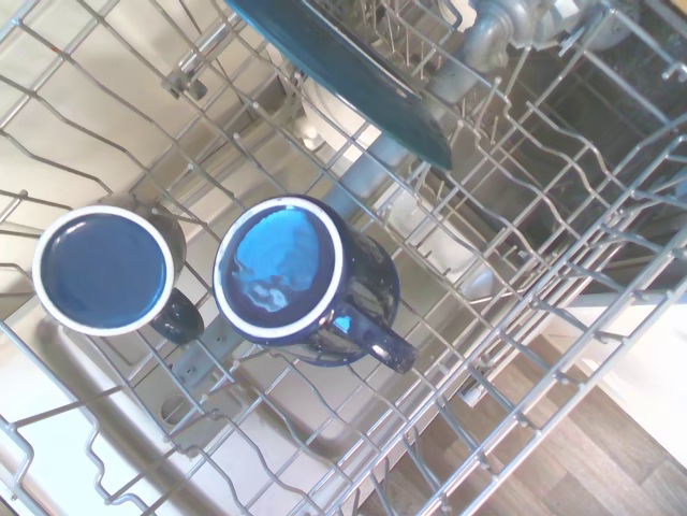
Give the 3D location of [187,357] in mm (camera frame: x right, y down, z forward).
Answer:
(-134, 77, 523)

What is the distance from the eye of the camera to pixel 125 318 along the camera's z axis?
1.353 feet

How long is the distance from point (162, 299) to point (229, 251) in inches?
2.34

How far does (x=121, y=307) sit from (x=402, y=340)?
0.18m

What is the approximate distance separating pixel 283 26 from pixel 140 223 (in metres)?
0.17

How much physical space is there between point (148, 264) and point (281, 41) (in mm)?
184

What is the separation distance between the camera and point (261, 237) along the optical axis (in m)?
0.39

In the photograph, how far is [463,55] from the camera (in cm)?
46.5

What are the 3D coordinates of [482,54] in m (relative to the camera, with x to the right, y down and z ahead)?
(0.091, -0.146, 0.455)

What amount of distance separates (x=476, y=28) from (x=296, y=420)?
0.48 meters

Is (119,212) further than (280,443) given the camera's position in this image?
No

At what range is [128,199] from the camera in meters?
0.46

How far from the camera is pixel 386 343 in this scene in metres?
0.37

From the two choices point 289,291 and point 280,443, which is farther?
point 280,443

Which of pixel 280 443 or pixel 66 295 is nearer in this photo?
pixel 66 295

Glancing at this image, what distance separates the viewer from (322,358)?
41.7 centimetres

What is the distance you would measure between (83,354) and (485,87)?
518 millimetres

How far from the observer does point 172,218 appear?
0.48 metres

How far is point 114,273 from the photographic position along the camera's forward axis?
416mm

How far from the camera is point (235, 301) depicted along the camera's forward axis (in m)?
0.38

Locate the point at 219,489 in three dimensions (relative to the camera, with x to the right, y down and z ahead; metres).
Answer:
(-0.145, 0.248, 0.705)
